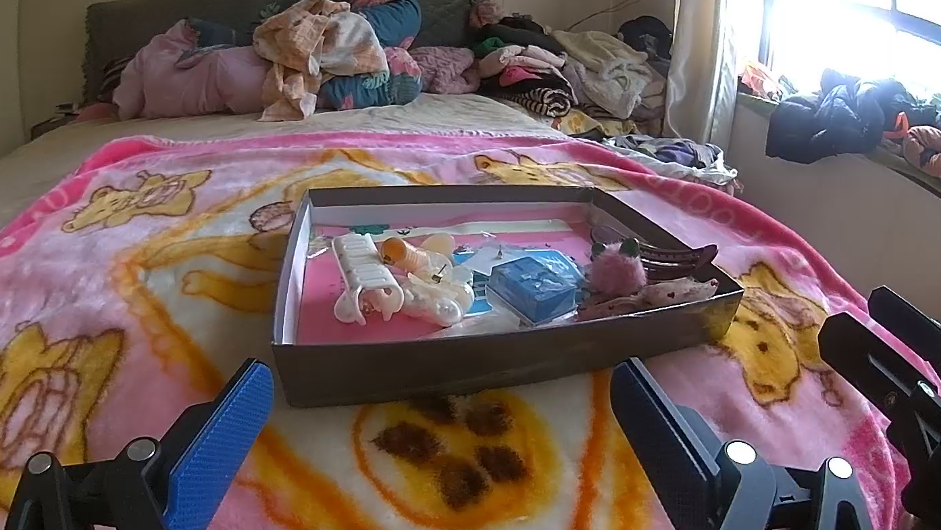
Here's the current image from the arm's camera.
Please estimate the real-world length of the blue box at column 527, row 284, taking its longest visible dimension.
4.8 cm
